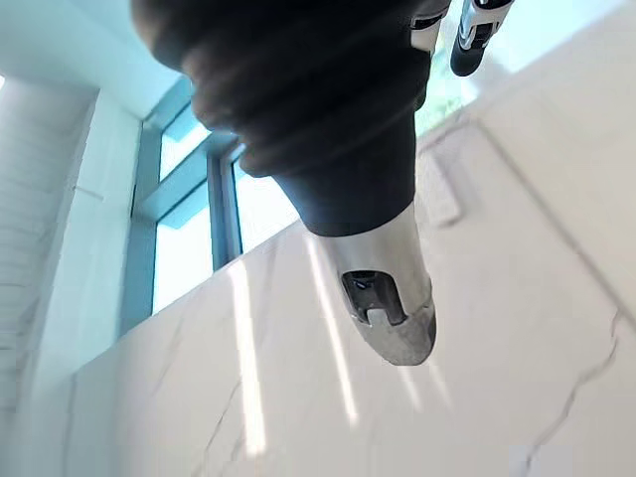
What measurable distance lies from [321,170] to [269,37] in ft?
0.071

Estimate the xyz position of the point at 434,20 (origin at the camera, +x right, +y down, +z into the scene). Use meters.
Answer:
(0.047, -0.087, 0.113)

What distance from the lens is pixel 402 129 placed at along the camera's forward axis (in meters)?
0.054

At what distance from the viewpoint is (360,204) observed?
0.197 ft

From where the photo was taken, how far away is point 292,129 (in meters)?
0.049

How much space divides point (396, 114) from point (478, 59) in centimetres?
18.5

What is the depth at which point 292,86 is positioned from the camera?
46mm

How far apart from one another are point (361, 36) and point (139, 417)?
1.043 meters

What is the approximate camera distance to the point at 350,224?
6.3cm

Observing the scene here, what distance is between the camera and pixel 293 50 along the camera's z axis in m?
0.045

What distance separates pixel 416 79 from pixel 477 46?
0.158 metres

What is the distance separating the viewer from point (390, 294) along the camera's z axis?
0.231ft

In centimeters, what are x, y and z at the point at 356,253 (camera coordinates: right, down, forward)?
(1.0, 0.1, 6.7)

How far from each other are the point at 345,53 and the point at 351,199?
0.024 metres

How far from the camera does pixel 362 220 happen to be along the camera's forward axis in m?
0.063

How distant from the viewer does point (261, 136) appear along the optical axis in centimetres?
5.2

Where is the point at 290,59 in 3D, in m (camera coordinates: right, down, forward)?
(-0.003, -0.029, 0.045)

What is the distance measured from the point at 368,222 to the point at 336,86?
2.7 cm
